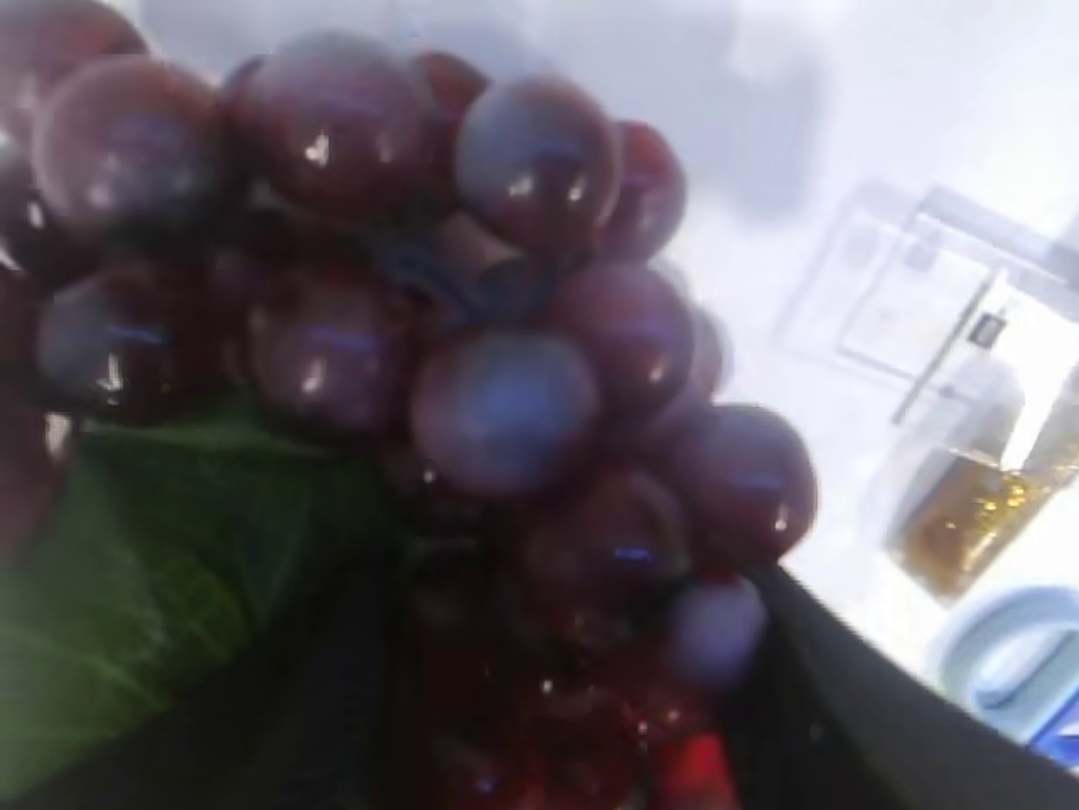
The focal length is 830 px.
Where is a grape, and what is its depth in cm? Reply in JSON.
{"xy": [506, 405], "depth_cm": 8.2}
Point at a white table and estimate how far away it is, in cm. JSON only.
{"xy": [776, 103], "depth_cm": 12.1}
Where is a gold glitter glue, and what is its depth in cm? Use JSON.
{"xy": [961, 523], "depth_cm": 14.9}
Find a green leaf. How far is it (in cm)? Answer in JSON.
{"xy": [152, 591], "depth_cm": 9.2}
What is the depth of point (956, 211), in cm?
13.1
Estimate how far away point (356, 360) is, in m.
0.08
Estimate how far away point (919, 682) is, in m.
0.08
